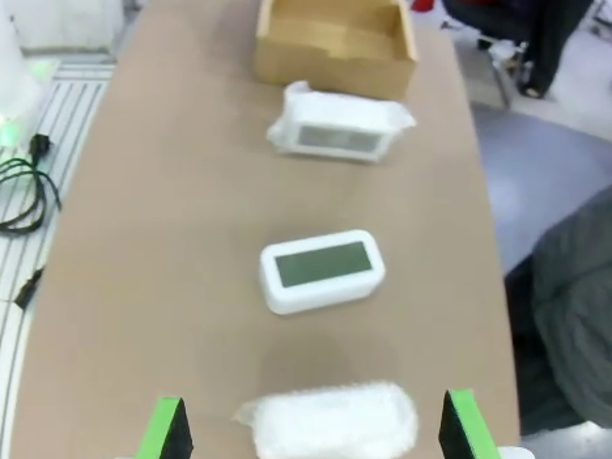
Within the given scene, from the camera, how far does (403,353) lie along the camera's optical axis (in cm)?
54.1

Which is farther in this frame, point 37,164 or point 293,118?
point 37,164

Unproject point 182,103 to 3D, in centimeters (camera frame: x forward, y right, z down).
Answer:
(68.3, -18.4, -19.0)

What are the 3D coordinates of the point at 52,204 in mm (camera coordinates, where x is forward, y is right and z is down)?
(712, -418, -48)

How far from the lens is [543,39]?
2.068 metres

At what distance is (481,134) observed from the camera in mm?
2065

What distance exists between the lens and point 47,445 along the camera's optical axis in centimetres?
42.1

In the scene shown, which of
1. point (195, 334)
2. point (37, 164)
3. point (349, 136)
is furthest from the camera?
point (37, 164)

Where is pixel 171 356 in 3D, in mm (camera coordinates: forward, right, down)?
(497, -148, 138)

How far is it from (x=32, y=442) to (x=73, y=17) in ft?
6.133

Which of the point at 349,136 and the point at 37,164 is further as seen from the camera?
the point at 37,164

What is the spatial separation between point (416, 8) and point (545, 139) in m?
0.898

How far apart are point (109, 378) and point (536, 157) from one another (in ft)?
6.954

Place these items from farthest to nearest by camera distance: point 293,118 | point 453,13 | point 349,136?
point 453,13
point 349,136
point 293,118

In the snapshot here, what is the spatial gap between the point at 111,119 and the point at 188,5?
12.38 inches

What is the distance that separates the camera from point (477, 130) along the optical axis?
2073mm

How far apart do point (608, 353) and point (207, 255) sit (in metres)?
0.565

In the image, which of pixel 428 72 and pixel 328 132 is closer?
pixel 328 132

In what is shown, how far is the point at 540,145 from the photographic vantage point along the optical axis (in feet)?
6.926

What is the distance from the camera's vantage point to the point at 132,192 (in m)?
0.594

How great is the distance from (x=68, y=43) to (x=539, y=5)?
222.4cm

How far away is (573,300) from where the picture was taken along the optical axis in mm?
623

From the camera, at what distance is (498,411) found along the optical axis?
1.708ft
